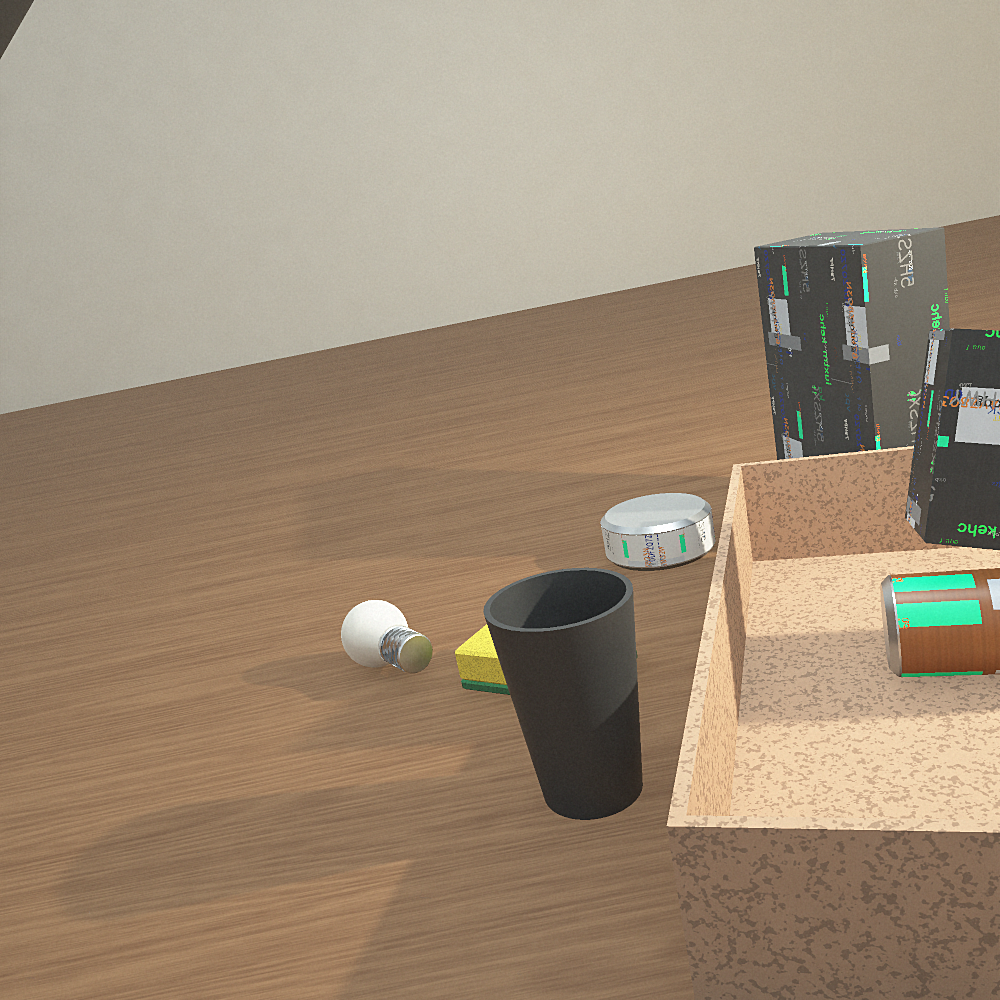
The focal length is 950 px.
**Question:** What's the straight distance from the surface at (x=847, y=892) over to the cup located at (x=574, y=685)? (Unit: mm) Tell me briefly.
**Answer:** roughly 143 millimetres

**Question:** Looking at this photo, what's the depth of the bulb located at (x=384, y=638)? (Unit: mm) Tell me briefly.
**Answer:** 600 millimetres.

**Question:** Which one is deeper in the image, the cup located at (x=574, y=685) or the box located at (x=849, y=336)? Answer in a sentence.
**Answer:** The more distant is the box.

**Question:** Roughly how far is the surface at (x=418, y=219) from the surface at (x=728, y=757) in the actual scene? (Unit: mm) Tell me briefly.
**Answer:** Approximately 2493 millimetres.

**Question:** Would you say the can located at (x=658, y=531) lies more than 1700 millimetres from where the camera is?
**Answer:** No.

**Question:** Find the distance between the surface at (x=418, y=219) and the camera. (Unit: mm) Answer in a sentence.
**Answer:** Its depth is about 2721 millimetres.

**Question:** What's the camera's distance to the surface at (x=900, y=783)? (Unit: mm) Answer in a sentence.
**Answer:** The depth is 414 millimetres.

**Question:** what depth is the surface at (x=733, y=732) at
(Unit: mm) Tell me briefly.
**Answer:** 459 millimetres, roughly.

